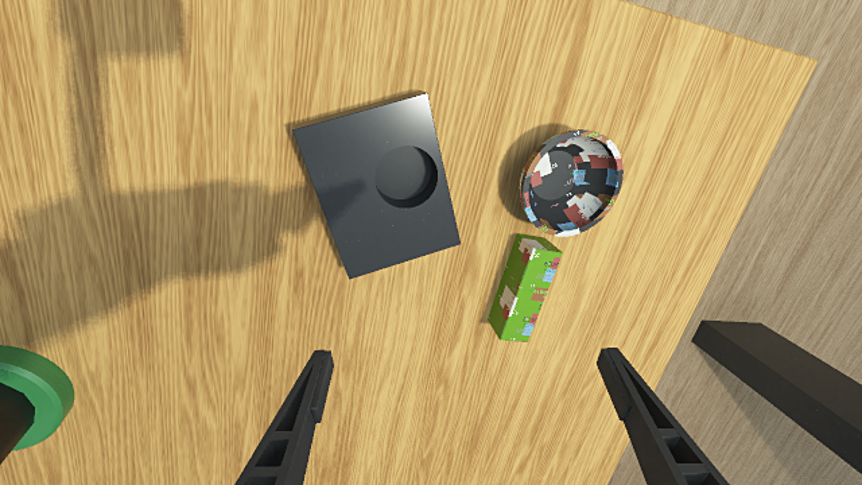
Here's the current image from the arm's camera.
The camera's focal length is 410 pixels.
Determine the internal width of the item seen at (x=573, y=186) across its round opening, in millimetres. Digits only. 76
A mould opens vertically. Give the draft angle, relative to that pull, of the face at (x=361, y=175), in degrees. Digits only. 90
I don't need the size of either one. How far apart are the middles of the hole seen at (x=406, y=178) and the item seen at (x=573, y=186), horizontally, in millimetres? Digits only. 131
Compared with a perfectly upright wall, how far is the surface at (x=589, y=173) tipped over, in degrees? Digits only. 39
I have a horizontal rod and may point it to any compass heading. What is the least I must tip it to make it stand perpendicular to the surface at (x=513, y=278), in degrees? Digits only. 1
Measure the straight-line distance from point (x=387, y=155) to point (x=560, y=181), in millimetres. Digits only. 151
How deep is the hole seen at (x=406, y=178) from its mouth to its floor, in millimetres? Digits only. 22
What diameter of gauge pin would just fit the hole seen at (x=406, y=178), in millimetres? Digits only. 47
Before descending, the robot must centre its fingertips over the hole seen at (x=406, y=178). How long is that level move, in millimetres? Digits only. 16
